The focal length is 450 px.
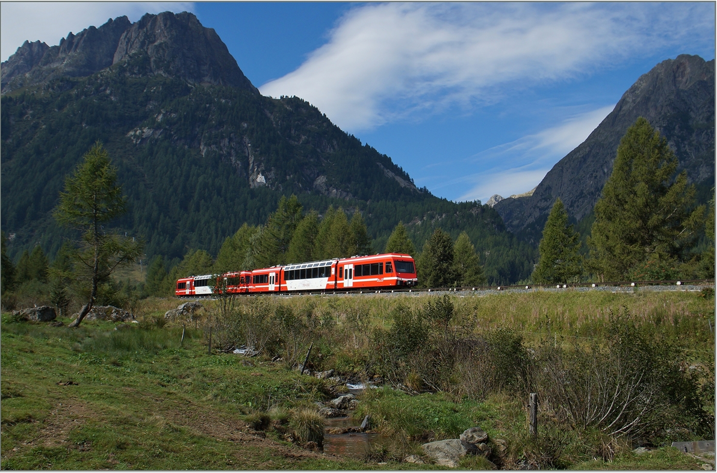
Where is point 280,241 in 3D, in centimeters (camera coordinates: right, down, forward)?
(-1237, 73, 7154)

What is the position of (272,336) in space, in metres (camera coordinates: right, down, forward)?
(-4.45, 5.16, 23.42)

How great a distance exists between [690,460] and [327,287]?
112 feet

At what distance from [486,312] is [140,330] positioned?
1913cm

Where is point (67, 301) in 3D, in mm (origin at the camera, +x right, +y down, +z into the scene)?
(-22810, 5132, 35490)

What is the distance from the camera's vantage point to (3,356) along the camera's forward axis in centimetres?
1283

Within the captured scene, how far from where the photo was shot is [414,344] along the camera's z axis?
18.6 m

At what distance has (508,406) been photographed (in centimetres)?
1443

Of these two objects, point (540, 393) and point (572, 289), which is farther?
point (572, 289)

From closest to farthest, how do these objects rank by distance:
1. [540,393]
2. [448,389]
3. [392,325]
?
[540,393] < [448,389] < [392,325]

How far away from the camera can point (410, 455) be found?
438 inches

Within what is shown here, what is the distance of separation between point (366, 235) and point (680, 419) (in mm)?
57396

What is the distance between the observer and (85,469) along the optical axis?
736 cm

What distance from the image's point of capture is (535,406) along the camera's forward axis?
10.9m

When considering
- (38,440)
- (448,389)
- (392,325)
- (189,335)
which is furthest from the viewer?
(189,335)

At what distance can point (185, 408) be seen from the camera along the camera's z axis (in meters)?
11.9

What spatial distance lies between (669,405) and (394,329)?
10098mm

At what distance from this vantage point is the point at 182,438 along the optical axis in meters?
9.44

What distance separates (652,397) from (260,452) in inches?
378

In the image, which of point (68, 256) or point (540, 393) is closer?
point (540, 393)

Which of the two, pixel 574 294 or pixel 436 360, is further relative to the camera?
pixel 574 294

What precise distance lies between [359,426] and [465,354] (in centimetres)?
557

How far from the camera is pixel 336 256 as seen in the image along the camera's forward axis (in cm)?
6159
